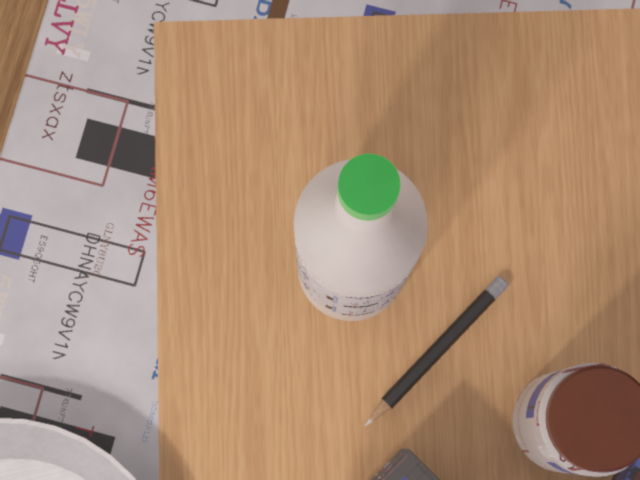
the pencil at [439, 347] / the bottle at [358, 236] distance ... 24.2 cm.
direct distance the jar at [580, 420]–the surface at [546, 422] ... 2.1 cm.
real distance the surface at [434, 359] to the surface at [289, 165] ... 17.3 cm.
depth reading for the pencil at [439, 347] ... 89.8 cm.
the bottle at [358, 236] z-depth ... 67.8 cm.
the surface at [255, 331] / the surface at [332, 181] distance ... 23.2 cm.
